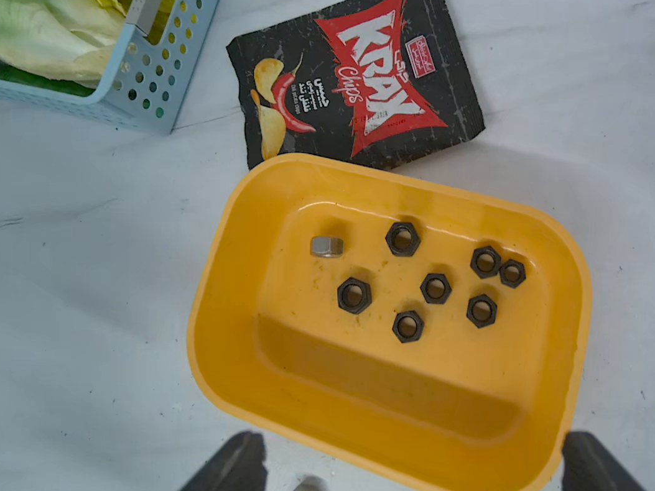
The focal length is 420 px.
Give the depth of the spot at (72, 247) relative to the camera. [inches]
17.5 in
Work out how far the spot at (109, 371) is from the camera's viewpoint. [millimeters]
405 mm
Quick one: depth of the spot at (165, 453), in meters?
0.373 m
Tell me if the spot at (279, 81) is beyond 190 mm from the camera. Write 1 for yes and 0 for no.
1
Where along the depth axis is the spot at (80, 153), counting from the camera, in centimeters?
46.2 cm
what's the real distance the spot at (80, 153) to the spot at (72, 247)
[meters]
0.087 m
